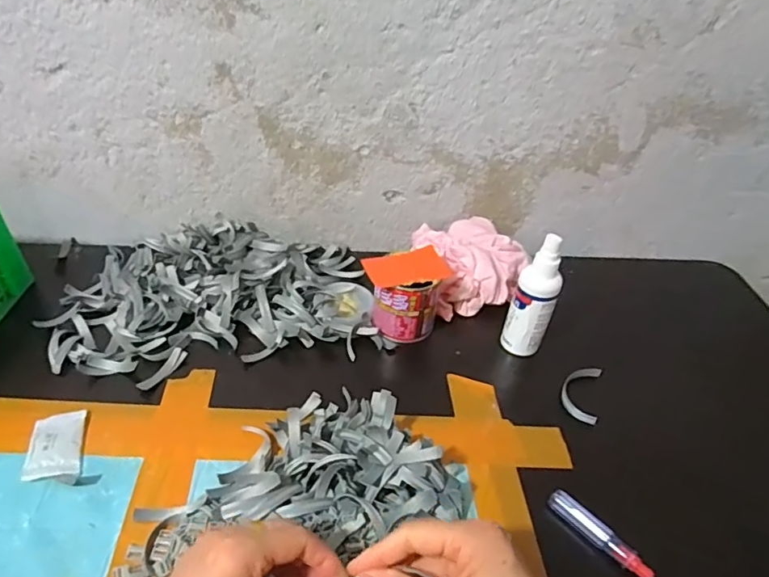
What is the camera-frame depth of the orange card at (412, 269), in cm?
51.7
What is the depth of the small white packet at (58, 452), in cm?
42.9
